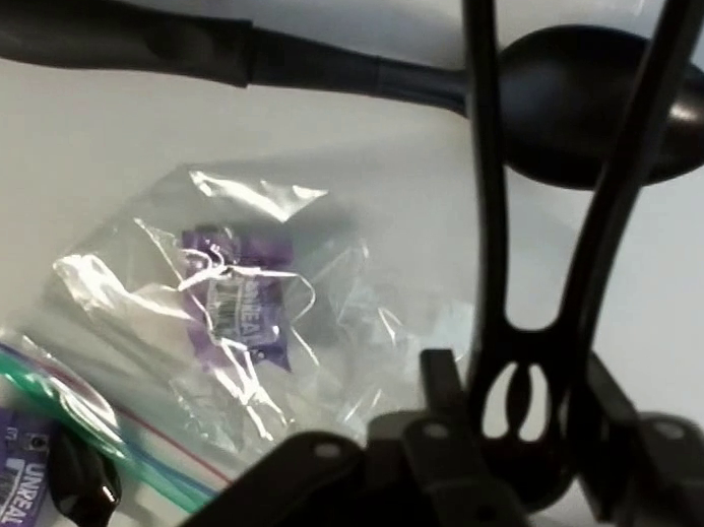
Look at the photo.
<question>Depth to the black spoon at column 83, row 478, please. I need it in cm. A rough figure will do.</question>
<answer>32 cm</answer>
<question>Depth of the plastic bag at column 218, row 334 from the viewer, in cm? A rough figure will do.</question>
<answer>31 cm</answer>
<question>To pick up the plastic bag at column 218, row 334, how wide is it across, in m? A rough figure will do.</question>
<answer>0.15 m</answer>
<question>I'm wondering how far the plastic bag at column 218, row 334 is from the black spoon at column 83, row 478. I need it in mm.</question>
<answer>89 mm</answer>
